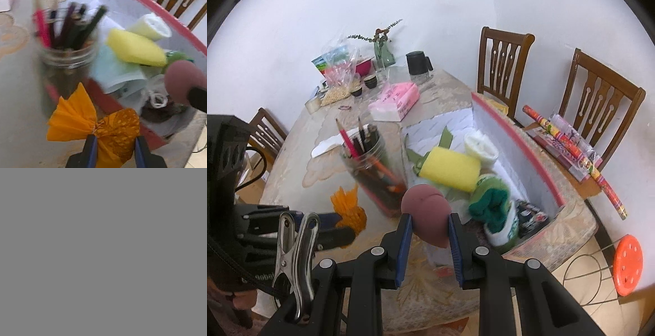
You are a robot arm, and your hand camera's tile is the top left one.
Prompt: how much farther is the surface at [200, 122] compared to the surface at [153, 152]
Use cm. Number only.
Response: 4.8

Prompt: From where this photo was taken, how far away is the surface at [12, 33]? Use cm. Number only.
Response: 29.1

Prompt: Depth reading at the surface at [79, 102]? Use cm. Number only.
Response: 13.4

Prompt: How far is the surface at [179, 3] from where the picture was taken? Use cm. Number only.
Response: 83.5

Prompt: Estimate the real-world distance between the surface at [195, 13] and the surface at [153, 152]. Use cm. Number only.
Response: 92.5

